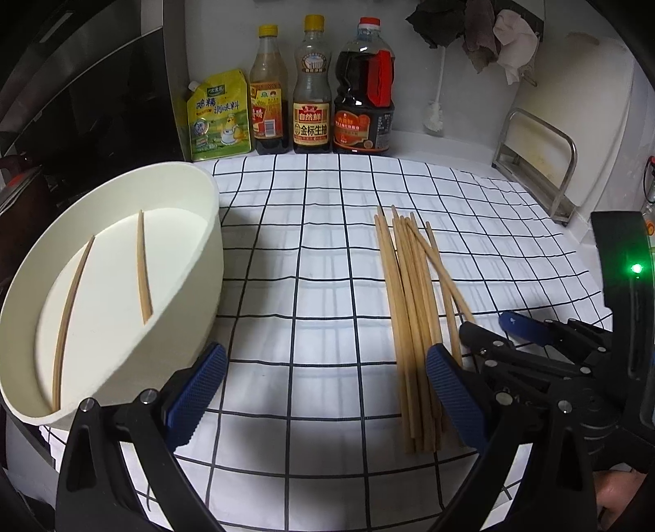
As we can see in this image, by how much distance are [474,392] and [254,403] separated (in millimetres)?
132

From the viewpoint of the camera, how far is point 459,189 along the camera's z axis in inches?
13.06

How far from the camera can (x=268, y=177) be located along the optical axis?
0.329 meters

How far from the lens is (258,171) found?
1.088ft

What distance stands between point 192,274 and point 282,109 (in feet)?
1.173

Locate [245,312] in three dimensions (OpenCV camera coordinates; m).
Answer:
(-0.065, 0.030, 0.193)

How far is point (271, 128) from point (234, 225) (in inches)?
8.39

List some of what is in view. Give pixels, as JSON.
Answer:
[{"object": "cream tub", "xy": [204, 228]}]

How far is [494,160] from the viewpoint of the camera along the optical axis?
1.463 ft

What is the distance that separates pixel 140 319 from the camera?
0.155m

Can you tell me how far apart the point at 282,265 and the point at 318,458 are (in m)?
0.163

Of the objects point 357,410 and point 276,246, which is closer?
point 357,410

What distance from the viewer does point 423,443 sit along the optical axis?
12.6 centimetres

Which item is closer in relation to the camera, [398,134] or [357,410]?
[357,410]

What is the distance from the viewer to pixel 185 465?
106 millimetres

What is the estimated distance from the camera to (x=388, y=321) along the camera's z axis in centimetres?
19.1

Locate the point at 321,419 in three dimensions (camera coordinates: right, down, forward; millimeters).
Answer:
(-4, 91, 140)
